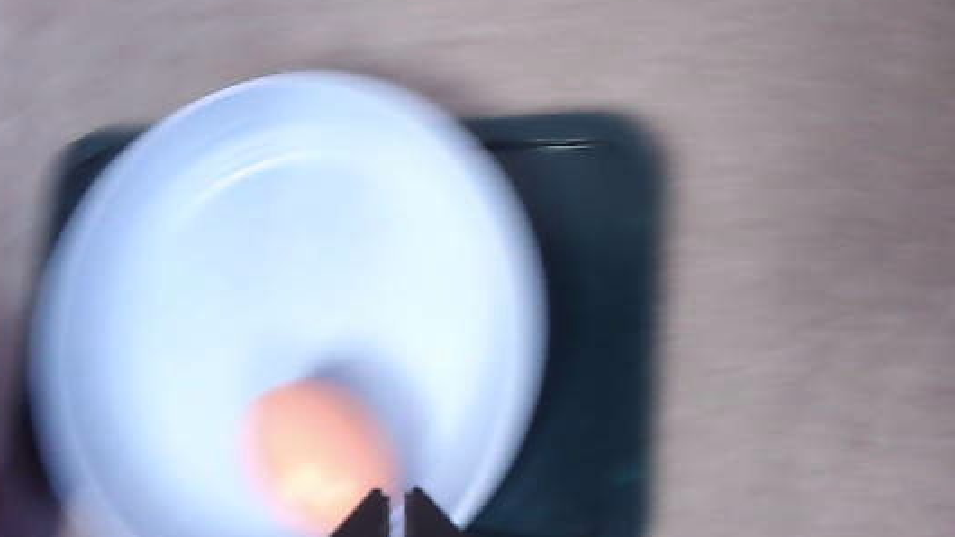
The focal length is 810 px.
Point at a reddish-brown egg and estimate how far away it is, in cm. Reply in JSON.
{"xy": [314, 453], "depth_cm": 28.0}
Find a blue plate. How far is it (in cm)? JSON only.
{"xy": [217, 301], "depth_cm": 33.5}
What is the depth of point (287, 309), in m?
0.324
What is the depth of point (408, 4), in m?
0.334
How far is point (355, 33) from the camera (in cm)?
34.1
